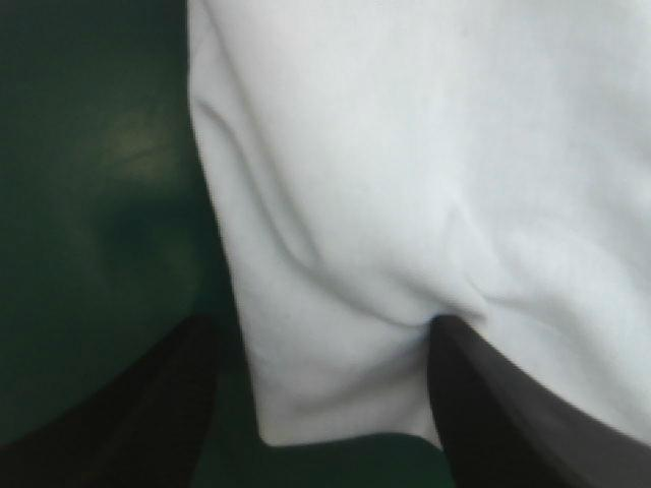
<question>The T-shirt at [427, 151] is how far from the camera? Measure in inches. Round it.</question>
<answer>4 inches</answer>
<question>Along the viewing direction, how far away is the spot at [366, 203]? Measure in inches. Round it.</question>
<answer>4 inches</answer>
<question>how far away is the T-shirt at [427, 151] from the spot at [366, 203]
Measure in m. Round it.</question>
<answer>0.02 metres</answer>
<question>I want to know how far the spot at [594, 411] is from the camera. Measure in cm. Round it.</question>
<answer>13 centimetres</answer>
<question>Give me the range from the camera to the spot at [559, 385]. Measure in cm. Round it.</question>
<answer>13 centimetres</answer>
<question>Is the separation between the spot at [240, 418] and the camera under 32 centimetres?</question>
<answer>yes</answer>
